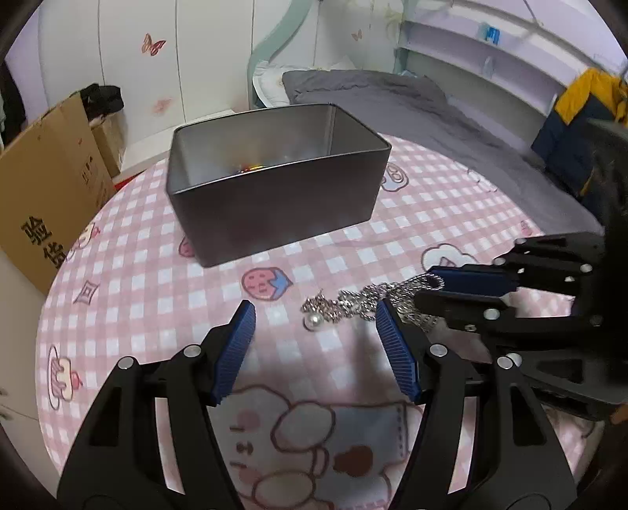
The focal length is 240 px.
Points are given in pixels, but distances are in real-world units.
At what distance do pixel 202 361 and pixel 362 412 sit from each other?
0.286 feet

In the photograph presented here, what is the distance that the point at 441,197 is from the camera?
0.226 meters

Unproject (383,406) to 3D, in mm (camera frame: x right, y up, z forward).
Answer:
(36, -89, 105)

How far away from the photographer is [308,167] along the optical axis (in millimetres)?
129

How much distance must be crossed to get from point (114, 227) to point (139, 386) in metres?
0.186

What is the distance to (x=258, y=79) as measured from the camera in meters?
1.024

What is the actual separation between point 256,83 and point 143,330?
1.270 meters

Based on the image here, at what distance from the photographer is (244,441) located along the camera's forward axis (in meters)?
0.088

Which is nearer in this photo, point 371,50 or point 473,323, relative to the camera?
point 473,323

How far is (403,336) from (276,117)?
7.37 inches

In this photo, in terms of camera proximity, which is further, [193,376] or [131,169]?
[131,169]

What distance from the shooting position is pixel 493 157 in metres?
0.747

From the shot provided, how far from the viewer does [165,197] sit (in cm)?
19.6

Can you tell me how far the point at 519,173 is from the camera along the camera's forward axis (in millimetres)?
687

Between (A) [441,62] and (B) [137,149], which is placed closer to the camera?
(B) [137,149]

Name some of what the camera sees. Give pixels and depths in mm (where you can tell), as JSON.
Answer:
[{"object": "grey metal box", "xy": [274, 204], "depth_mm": 139}, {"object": "pearl", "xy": [314, 320], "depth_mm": 137}, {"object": "pink checked tablecloth", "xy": [137, 297], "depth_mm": 132}, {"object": "cardboard box", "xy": [42, 188]}]

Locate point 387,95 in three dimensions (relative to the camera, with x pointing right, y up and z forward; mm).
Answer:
(356, 732, 1020)

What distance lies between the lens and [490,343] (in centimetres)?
8.1
